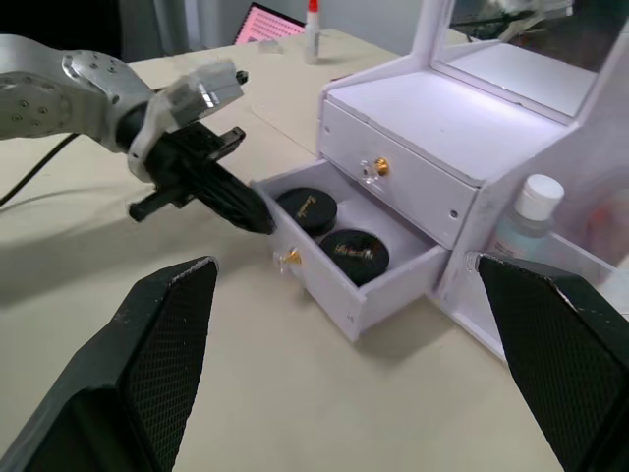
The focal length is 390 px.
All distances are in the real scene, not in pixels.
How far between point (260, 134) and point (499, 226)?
0.33 meters

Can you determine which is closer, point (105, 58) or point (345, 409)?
point (345, 409)

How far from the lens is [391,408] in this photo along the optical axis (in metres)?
0.24

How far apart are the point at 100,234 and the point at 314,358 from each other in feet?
0.73

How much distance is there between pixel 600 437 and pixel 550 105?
0.30 m

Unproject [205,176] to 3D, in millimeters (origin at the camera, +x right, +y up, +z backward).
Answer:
(-81, 40, -290)

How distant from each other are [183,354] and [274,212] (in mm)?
227

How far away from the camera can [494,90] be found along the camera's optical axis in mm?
330

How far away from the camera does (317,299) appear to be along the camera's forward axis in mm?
293

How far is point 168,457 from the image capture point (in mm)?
69

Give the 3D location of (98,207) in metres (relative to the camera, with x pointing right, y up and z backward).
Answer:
(-0.207, 0.021, -0.369)

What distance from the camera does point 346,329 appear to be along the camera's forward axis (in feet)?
0.90

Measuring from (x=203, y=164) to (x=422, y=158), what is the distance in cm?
15.6

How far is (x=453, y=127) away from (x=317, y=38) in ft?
1.69

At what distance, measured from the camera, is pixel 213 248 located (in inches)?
13.33

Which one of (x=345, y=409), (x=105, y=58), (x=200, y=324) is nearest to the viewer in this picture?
(x=200, y=324)

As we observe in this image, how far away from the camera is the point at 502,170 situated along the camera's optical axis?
9.21 inches

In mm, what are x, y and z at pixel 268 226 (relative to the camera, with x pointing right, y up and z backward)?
(-36, 3, -301)

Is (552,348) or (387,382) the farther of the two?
(387,382)

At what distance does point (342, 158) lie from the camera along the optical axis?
1.068ft

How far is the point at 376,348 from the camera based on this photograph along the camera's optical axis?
0.28m

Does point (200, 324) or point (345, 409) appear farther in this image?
point (345, 409)

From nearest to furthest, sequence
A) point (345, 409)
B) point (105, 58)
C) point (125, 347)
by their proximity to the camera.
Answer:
point (125, 347) < point (345, 409) < point (105, 58)
